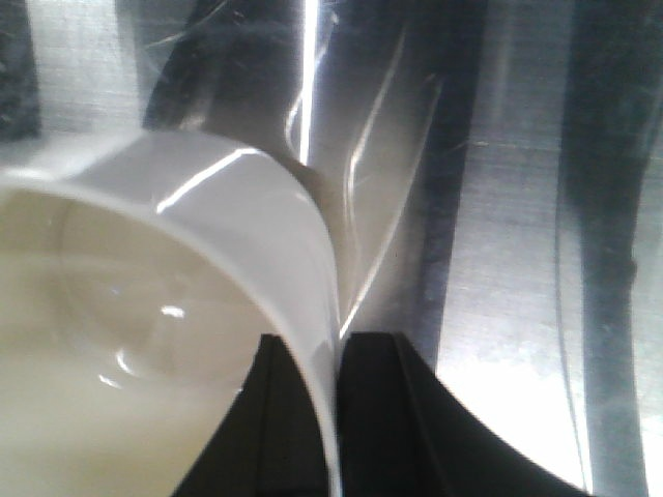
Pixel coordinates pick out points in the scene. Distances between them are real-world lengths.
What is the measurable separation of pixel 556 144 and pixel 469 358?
0.08 meters

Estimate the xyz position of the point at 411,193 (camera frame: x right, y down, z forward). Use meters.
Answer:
(0.027, -0.013, 0.173)

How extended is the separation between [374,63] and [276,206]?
0.07 m

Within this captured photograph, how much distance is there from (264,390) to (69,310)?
113mm

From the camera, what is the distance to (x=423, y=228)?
0.17m

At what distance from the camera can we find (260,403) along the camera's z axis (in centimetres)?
8.4

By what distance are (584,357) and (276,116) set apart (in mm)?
131

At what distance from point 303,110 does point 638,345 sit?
13.3cm

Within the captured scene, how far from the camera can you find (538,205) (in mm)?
163

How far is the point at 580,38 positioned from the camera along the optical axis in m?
0.15

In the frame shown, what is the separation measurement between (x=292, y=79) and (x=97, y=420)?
12.5 cm

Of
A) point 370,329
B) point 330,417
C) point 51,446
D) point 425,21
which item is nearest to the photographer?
point 330,417

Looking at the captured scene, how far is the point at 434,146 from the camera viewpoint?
167 millimetres

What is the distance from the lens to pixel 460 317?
0.18 metres

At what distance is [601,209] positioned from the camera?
0.16 metres

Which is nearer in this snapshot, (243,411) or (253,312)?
(243,411)

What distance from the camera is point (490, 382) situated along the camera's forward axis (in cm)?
18.1

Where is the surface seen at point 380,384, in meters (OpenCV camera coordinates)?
(0.009, 0.027, 0.090)

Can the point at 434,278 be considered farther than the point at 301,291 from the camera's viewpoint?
Yes

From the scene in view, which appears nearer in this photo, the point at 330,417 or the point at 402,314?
the point at 330,417

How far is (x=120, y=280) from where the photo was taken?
17.4 centimetres

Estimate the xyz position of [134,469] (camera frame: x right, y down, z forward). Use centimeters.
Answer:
(-5.4, 6.6, 14.3)

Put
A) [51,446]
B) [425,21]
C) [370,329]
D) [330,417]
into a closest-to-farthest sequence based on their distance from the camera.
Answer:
1. [330,417]
2. [51,446]
3. [425,21]
4. [370,329]
